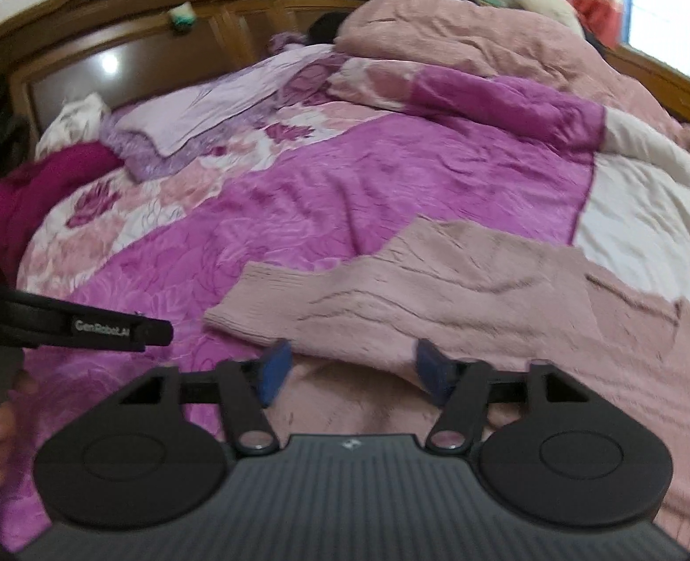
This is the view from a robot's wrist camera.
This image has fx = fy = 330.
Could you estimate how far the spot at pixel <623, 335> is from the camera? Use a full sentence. The spot at pixel <623, 335> has a depth from the camera of 214 mm.
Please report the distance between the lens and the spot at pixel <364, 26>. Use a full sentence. The camera sees the spot at pixel <364, 26> at a depth of 665 mm.
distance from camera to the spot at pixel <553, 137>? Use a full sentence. Measured from the camera, the spot at pixel <553, 137> is 483 mm away.
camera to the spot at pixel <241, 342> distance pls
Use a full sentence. Measured from the camera, the spot at pixel <241, 342> is 232 mm away.
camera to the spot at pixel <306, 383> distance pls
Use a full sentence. The depth of the spot at pixel <306, 383> is 202 mm.
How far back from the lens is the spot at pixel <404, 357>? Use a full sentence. Looking through the camera, the spot at pixel <404, 357> is about 185 mm away.
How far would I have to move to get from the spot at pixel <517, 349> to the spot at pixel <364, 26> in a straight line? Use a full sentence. The actual distance between the spot at pixel <517, 349> and the spot at pixel <364, 26> is close to 849 mm.
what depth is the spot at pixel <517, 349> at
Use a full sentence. The camera depth at the spot at pixel <517, 349> is 203 mm.
